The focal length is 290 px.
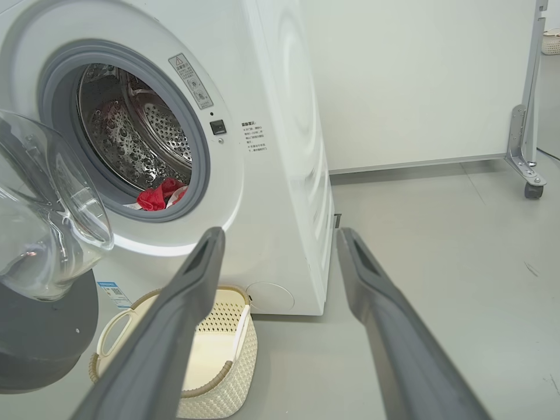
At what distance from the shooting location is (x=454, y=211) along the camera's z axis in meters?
0.856

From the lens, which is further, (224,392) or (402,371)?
(224,392)

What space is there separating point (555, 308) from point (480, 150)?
57.9 cm

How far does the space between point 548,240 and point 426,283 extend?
1.040ft

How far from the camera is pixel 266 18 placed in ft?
1.369

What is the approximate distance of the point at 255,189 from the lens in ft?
1.548

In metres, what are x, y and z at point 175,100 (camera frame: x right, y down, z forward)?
(-0.157, -0.164, 0.436)

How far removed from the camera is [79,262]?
0.352 metres

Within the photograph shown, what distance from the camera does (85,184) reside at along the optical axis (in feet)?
1.352

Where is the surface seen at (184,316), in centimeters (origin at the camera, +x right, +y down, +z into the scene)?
(-2.6, 2.8, 7.4)

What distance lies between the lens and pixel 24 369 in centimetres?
25.1

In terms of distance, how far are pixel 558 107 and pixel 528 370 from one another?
1.412 m

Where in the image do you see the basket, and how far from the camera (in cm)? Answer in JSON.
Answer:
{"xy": [210, 361], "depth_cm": 58.8}

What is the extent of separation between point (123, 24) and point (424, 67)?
80.4 centimetres

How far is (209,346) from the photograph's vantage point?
62.3 cm

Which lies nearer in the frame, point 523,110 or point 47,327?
point 47,327

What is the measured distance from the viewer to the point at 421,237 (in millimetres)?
796

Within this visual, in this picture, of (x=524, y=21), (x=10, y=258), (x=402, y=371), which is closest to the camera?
(x=402, y=371)
